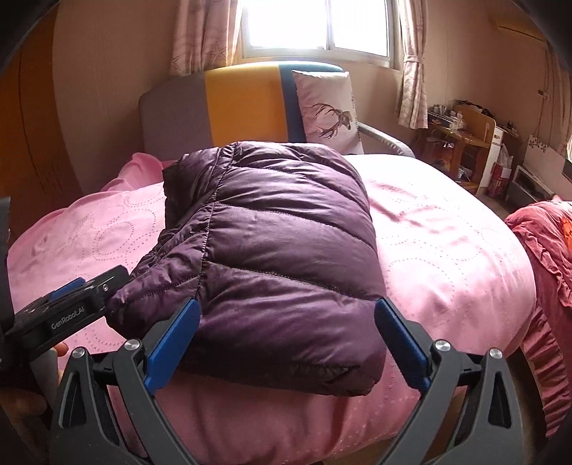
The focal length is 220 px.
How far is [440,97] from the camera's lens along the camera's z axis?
1.360 meters

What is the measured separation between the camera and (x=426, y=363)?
59 mm

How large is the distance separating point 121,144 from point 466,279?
1.654m

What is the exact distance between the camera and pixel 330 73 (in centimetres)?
90.0

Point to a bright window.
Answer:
(315, 25)

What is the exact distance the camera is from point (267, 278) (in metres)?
0.119

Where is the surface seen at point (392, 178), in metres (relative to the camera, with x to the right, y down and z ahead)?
(0.218, -0.124, 0.406)

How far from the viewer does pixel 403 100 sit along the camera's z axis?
4.107 feet

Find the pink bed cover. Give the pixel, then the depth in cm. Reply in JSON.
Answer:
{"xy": [435, 229], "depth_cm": 28.5}

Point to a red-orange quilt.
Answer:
(547, 258)

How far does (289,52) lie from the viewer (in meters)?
1.052

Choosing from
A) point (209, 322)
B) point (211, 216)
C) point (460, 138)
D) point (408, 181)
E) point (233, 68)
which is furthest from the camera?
point (460, 138)

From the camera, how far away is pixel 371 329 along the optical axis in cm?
12.2

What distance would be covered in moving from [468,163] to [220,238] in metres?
2.224

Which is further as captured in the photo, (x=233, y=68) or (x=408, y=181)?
(x=233, y=68)

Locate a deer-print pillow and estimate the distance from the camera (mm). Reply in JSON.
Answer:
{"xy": [329, 107], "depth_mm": 926}

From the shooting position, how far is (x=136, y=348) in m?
0.061

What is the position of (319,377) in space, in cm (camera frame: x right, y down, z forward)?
(1.8, 7.5, 10.2)

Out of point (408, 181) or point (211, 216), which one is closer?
point (211, 216)

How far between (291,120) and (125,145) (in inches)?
41.25

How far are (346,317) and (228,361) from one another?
0.228ft

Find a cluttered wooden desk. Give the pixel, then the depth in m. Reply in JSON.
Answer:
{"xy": [461, 132], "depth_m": 1.277}
